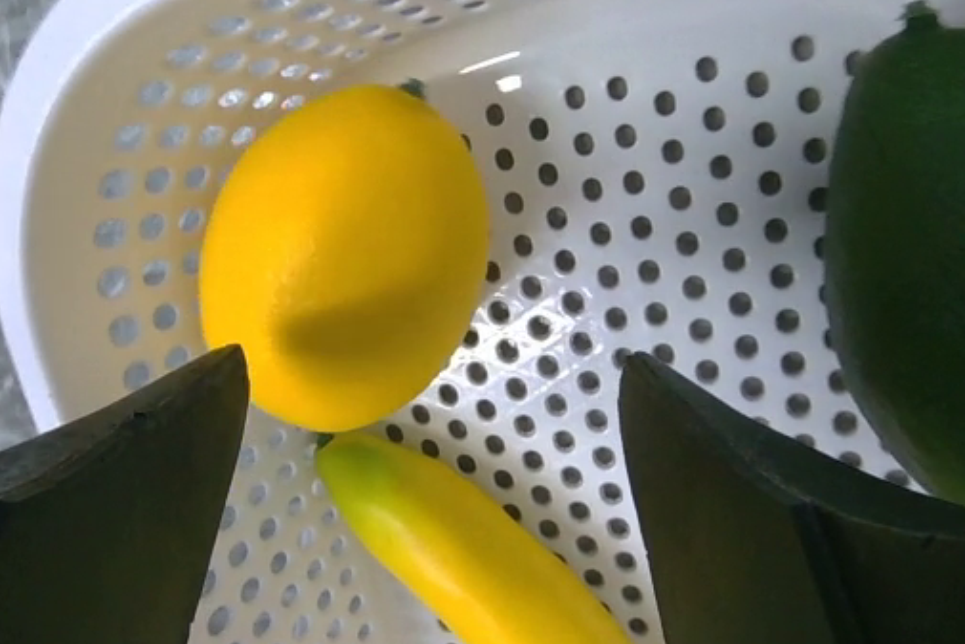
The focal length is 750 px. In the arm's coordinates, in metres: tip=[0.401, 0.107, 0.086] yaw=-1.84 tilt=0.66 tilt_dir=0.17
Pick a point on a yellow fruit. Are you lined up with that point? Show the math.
Yellow fruit: pixel (348, 236)
Where the gripper would land if lowered straight down: (479, 311)
Offset right in the image: about -0.021 m
Offset up in the image: about 0.022 m
Image right, in the arm's axes = (cos(yaw), sin(yaw)) = (cos(-1.84), sin(-1.84)) = (-0.266, -0.964)
Image up, in the arm's axes = (-sin(yaw), cos(yaw)) = (0.964, -0.266)
Move = offset right * image right + offset up * image up = -0.021 * (-0.266, -0.964) + 0.022 * (0.964, -0.266) = (0.027, 0.014) m
Target = tip + move = (0.401, 0.107) + (0.027, 0.014) = (0.428, 0.121) m
Length of the move = sqrt(0.027^2 + 0.014^2) = 0.030 m
Lined up (within 0.02 m)? 0.030 >= 0.02, so no
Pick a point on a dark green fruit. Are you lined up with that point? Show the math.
Dark green fruit: pixel (939, 216)
Where the gripper would land if lowered straight down: (479, 311)
Offset right in the image: about 0.090 m
Offset up in the image: about 0.032 m
Image right, in the arm's axes = (cos(yaw), sin(yaw)) = (cos(-1.84), sin(-1.84)) = (-0.266, -0.964)
Image up, in the arm's axes = (-sin(yaw), cos(yaw)) = (0.964, -0.266)
Move = offset right * image right + offset up * image up = 0.090 * (-0.266, -0.964) + 0.032 * (0.964, -0.266) = (0.007, -0.095) m
Target = tip + move = (0.401, 0.107) + (0.007, -0.095) = (0.408, 0.012) m
Length of the move = sqrt(0.007^2 + (-0.095)^2) = 0.095 m
Lined up (within 0.02 m)? 0.095 >= 0.02, so no
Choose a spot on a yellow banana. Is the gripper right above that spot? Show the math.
Yellow banana: pixel (522, 612)
Where the gripper would land if lowered straight down: (479, 311)
Offset right in the image: about 0.013 m
Offset up in the image: about -0.086 m
Image right, in the arm's axes = (cos(yaw), sin(yaw)) = (cos(-1.84), sin(-1.84)) = (-0.266, -0.964)
Image up, in the arm's axes = (-sin(yaw), cos(yaw)) = (0.964, -0.266)
Move = offset right * image right + offset up * image up = 0.013 * (-0.266, -0.964) + (-0.086) * (0.964, -0.266) = (-0.086, 0.010) m
Target = tip + move = (0.401, 0.107) + (-0.086, 0.010) = (0.315, 0.117) m
Length of the move = sqrt((-0.086)^2 + 0.010^2) = 0.087 m
Lined up (within 0.02 m)? 0.087 >= 0.02, so no
